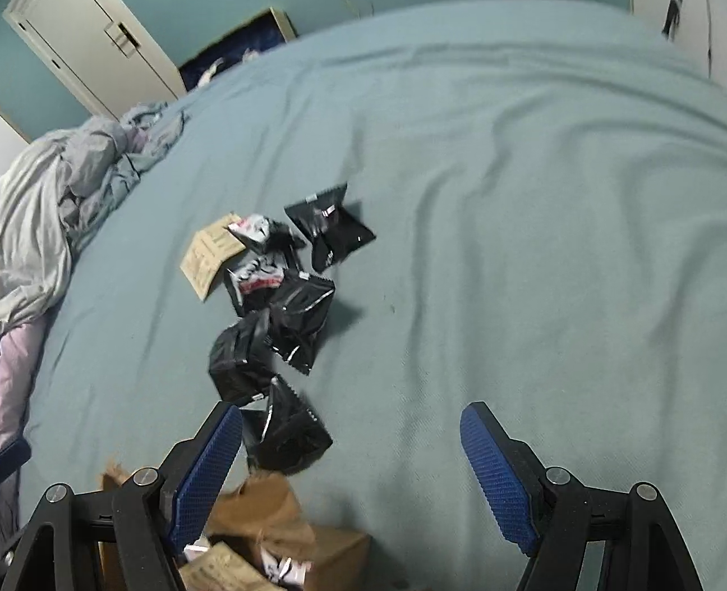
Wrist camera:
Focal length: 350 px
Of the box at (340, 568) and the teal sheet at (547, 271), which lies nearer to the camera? The box.
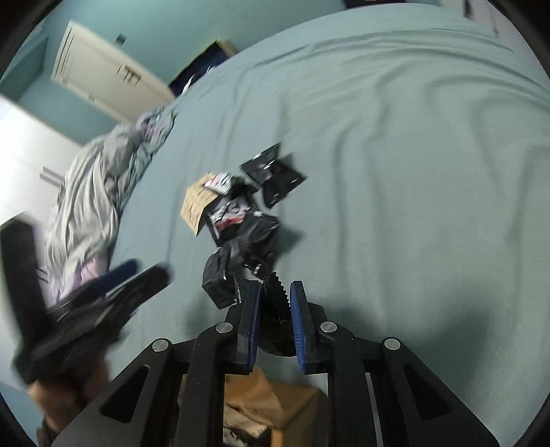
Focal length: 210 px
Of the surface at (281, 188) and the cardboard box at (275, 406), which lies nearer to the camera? The cardboard box at (275, 406).
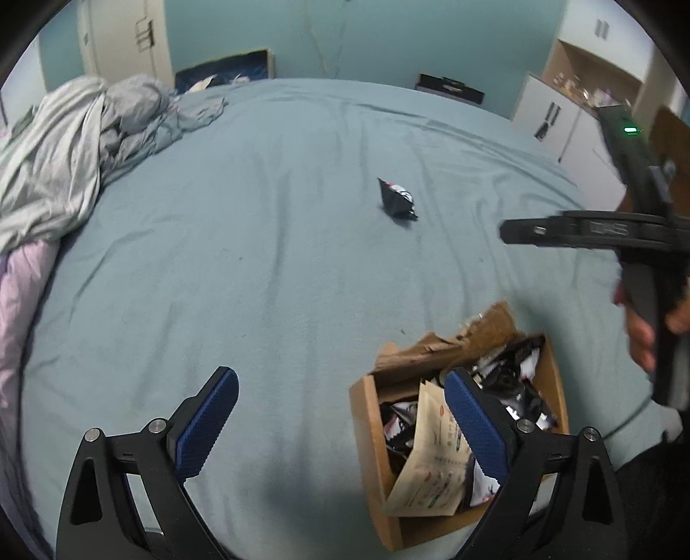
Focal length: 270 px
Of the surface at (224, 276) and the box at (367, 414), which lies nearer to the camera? The box at (367, 414).
